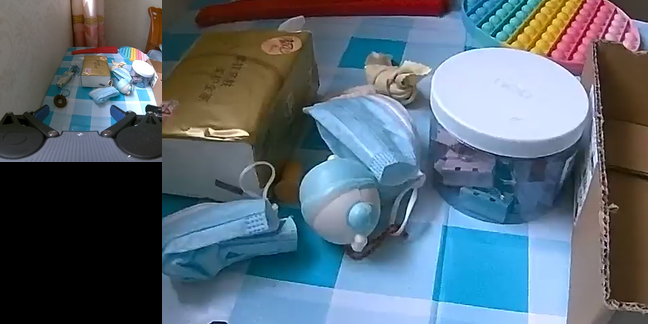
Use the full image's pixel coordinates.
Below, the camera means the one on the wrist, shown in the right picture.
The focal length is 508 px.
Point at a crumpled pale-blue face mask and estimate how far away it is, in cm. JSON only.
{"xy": [221, 240], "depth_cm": 26.0}
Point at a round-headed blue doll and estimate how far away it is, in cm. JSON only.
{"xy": [340, 204], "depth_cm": 26.9}
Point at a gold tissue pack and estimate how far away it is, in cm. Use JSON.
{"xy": [228, 104], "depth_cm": 29.2}
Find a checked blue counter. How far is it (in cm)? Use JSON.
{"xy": [473, 284], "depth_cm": 27.9}
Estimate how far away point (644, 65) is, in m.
0.33
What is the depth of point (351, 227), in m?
0.27
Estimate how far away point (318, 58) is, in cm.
43.5
